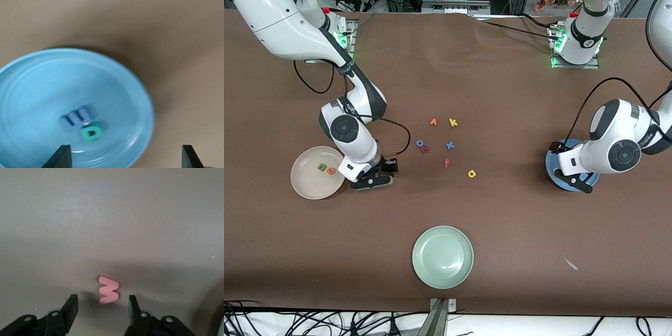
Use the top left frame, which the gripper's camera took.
The round mid-blue plate at column 31, row 81 — how far ahead of the fingertips along the approach axis? Answer in mm. -> ~51 millimetres.
Is the round mid-blue plate at column 31, row 81 leftwards compared to the claw? -> Yes.
